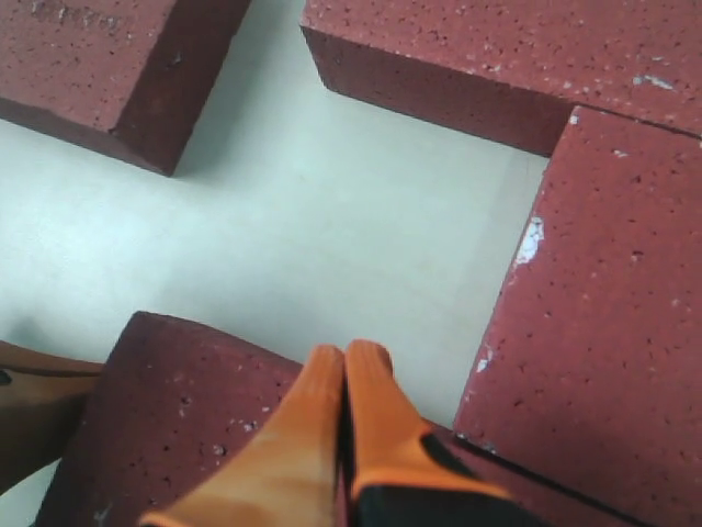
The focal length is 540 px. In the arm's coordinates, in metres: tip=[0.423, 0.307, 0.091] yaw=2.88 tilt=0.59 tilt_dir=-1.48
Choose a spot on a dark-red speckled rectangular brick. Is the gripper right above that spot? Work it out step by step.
Dark-red speckled rectangular brick: at (581, 394)
Spot straight below the gripper: (400, 367)
Offset right in the picture: about 0.060 m
Offset up in the picture: about -0.006 m
Picture right, in the arm's axes = (cos(yaw), sin(yaw)) = (cos(2.88), sin(2.88)) = (-0.966, 0.259)
Picture up, in the arm's axes = (-sin(yaw), cos(yaw)) = (-0.259, -0.966)
Move = offset right * picture right + offset up * picture up = 0.060 * (-0.966, 0.259) + (-0.006) * (-0.259, -0.966) = (-0.056, 0.021) m
Target = tip + move = (0.423, 0.307) + (-0.056, 0.021) = (0.367, 0.328) m
Distance to move = sqrt((-0.056)^2 + 0.021^2) = 0.060 m
Lined up (within 0.02 m)? 0.060 >= 0.02, so no
